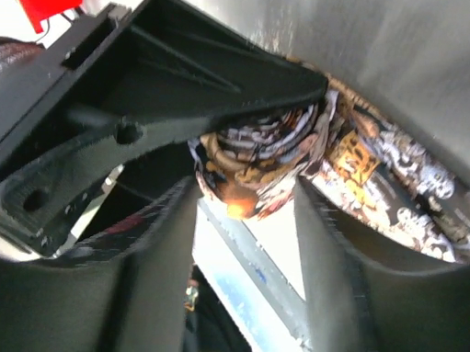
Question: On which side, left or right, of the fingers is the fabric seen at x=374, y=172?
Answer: right

